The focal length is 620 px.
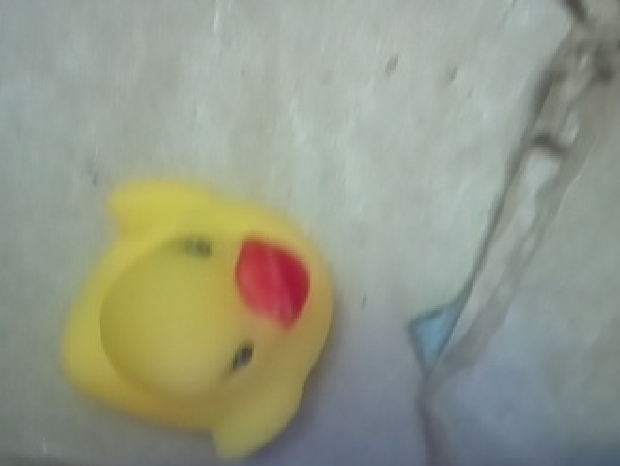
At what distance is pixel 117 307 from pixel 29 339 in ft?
0.059

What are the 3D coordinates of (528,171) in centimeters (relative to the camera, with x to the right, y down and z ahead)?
(3.0, -0.9, 8.4)

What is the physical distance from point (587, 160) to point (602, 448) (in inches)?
1.67

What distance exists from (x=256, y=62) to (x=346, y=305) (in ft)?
0.121

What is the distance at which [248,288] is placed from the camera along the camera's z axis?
83mm

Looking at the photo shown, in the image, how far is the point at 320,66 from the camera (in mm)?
92

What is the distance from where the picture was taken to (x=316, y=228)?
0.090m

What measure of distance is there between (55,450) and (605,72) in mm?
96

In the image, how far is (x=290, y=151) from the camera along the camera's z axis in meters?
0.091

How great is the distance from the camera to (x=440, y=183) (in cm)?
9.0

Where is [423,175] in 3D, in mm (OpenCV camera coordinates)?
(16, -8, 90)

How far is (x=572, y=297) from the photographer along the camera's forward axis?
86 mm

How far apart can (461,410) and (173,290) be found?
0.044m

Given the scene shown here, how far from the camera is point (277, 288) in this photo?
8.4 centimetres

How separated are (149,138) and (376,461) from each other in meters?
0.057

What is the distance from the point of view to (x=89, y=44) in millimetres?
93

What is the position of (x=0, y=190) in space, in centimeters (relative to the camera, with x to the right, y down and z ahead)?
(-4.4, -0.6, 9.2)

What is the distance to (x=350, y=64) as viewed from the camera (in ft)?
0.300
